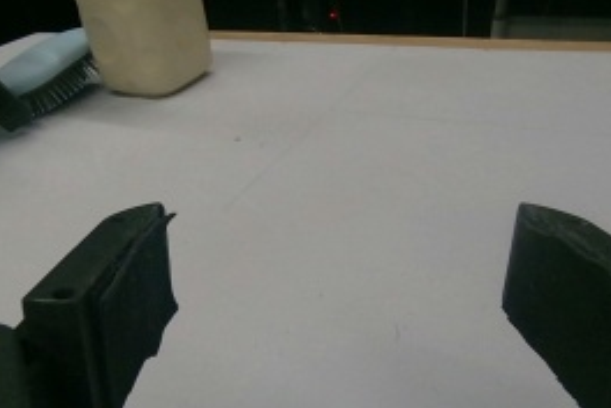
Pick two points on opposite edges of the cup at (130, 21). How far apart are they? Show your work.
True span ~ 9.6 cm
Edges: (85, 32), (203, 5)
Apparent span = sqrt((203 - 85)**2 + (32 - 5)**2) = 121 px
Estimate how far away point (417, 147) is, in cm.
29.9
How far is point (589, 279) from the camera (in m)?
0.076
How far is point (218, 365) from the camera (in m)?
0.181
